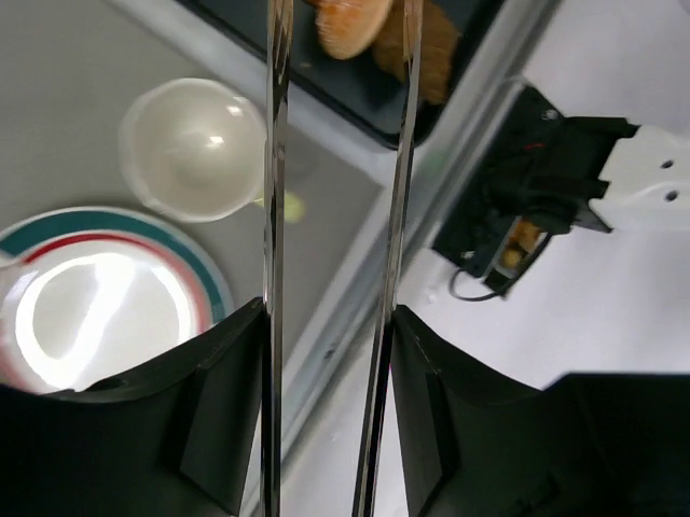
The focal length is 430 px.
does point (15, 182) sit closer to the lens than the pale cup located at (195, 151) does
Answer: Nope
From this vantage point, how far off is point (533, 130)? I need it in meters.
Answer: 0.446
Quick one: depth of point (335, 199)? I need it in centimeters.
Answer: 38.7
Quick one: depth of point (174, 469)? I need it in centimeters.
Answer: 6.9
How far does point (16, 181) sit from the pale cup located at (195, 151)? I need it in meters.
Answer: 0.162
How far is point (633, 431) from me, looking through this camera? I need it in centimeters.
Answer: 3.1
